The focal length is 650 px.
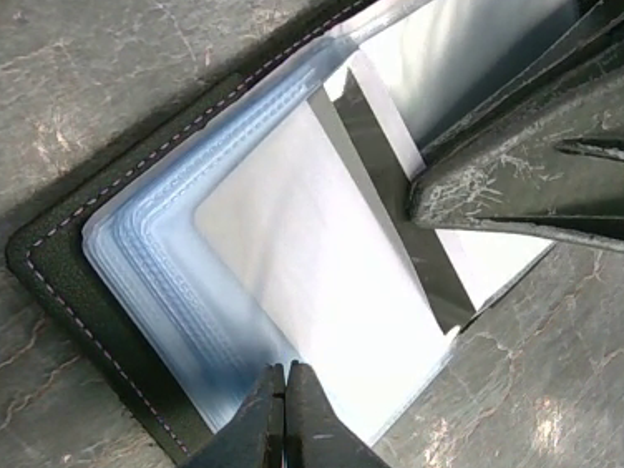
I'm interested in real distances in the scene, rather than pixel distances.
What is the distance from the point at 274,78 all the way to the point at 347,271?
4.6cm

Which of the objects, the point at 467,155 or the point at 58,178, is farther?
the point at 467,155

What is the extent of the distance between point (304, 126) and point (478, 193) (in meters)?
0.05

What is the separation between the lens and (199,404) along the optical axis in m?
0.14

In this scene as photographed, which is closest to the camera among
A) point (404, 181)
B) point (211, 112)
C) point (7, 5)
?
point (7, 5)

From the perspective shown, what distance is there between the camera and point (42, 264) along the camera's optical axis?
0.12 meters

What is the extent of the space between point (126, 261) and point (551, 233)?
4.07 inches

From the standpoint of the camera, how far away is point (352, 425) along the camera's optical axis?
6.47 inches

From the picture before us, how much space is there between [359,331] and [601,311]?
0.14 m

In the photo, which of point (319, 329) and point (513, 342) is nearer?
point (319, 329)

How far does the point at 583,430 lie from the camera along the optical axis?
266mm

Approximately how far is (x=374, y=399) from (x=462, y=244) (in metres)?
0.05

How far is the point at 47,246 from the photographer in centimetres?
11.5

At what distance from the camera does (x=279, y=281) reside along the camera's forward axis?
14.1 cm

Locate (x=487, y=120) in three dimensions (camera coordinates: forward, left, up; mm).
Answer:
(157, -41, 26)

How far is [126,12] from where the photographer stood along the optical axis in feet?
0.41

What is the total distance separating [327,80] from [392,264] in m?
0.05

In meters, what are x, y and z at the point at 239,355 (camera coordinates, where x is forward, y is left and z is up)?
(0.138, 0.016, -0.026)

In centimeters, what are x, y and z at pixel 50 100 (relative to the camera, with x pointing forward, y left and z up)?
(11.7, 4.7, 2.4)

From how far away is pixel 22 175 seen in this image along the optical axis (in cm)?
11.6

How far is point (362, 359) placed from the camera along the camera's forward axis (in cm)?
16.2

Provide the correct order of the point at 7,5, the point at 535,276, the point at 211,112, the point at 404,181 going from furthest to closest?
1. the point at 535,276
2. the point at 404,181
3. the point at 211,112
4. the point at 7,5

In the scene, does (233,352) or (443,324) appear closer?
(233,352)
